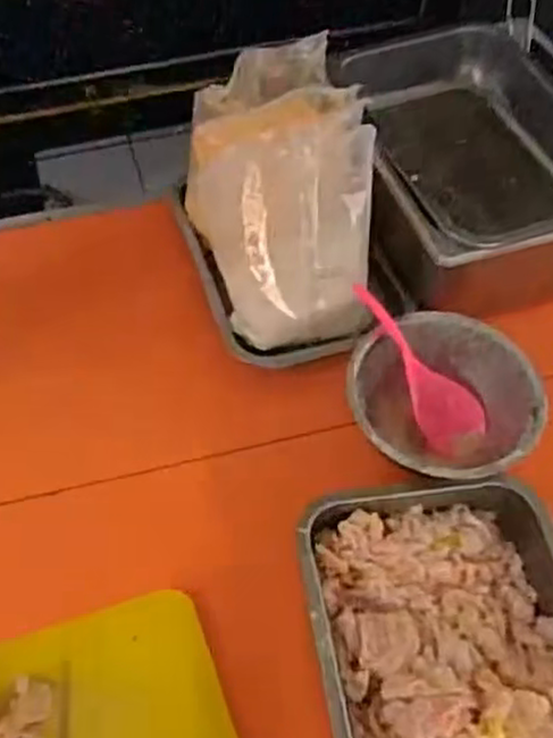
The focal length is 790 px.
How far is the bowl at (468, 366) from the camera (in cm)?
74.4
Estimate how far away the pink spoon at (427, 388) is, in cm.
75.8
